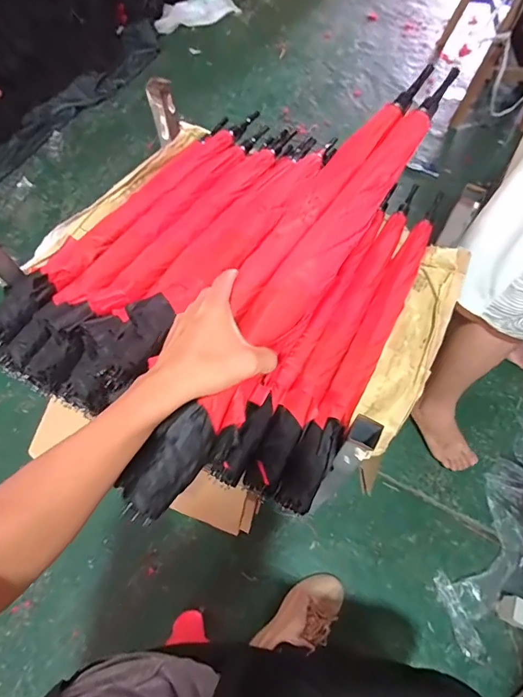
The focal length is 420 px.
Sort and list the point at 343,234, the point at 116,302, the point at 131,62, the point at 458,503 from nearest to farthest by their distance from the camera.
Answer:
the point at 343,234 < the point at 116,302 < the point at 458,503 < the point at 131,62

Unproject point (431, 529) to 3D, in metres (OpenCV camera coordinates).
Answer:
(0.427, 0.455, 1.022)

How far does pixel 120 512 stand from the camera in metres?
1.018

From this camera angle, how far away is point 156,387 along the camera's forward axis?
355mm

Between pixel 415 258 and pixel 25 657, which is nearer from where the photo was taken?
pixel 415 258

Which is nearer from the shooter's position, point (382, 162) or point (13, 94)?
point (382, 162)

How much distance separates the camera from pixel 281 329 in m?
0.446

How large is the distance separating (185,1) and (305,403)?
2.158m

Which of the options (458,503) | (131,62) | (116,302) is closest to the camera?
(116,302)

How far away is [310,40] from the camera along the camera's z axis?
5.926 feet

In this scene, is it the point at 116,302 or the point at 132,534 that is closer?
the point at 116,302

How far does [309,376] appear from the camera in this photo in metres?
0.606

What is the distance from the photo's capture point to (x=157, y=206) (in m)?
0.710

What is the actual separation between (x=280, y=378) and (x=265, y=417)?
62mm

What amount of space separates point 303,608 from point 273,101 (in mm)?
1766

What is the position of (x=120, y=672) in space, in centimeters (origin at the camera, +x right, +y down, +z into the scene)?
(-14.2, 32.8, 41.5)

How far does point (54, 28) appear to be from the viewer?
157.1 centimetres

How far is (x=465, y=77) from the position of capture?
5.944 feet

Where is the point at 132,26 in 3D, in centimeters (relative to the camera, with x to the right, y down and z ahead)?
(-54.0, -135.4, 180.6)

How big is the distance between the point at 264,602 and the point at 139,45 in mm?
2183

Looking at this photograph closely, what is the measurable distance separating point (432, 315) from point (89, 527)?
2.971ft

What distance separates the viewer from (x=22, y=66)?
155.9 cm

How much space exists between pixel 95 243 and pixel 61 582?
78.7 cm
